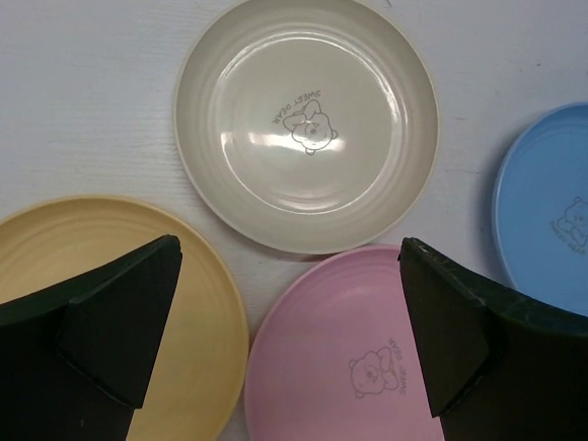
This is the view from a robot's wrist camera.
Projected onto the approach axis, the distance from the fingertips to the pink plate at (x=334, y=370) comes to one centimetre.
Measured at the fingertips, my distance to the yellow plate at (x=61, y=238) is twenty centimetres.
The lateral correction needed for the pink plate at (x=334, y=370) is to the right.
